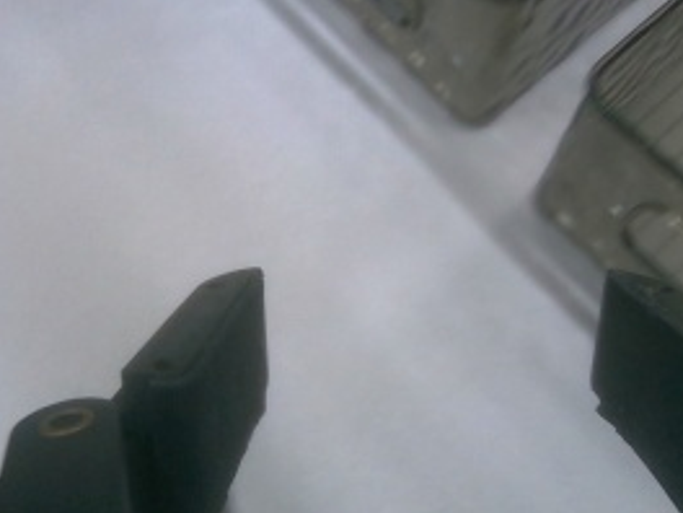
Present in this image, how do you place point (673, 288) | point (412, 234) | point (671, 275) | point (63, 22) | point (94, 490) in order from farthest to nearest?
1. point (63, 22)
2. point (412, 234)
3. point (671, 275)
4. point (673, 288)
5. point (94, 490)

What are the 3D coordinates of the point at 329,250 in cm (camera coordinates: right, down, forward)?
(-0.4, -0.2, 22.2)

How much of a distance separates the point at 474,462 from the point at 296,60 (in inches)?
6.99

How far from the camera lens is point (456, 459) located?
0.196 metres

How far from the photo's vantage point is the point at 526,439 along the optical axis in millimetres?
195

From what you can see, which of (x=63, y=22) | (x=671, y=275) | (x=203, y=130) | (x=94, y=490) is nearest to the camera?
(x=94, y=490)

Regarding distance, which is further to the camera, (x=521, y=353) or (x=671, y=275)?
(x=521, y=353)

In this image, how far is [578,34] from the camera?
0.218 metres

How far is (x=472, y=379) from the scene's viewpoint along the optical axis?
20.3cm

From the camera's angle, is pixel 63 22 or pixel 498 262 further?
pixel 63 22

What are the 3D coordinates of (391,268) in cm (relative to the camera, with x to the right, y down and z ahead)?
(2.0, 0.5, 21.7)

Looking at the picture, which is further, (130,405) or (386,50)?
(386,50)

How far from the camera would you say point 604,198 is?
170mm

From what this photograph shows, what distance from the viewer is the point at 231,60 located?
24.9 cm

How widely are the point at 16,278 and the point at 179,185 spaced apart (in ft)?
0.242

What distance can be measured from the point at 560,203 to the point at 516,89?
51 millimetres

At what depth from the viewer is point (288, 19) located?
251mm

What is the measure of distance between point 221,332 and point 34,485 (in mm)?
29

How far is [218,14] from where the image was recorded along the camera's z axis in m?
0.255

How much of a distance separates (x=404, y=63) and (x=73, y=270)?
0.157m

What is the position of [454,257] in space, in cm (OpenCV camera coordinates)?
(4.4, 0.1, 21.5)

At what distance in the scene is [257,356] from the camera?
96 millimetres

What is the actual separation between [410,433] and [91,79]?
201 millimetres
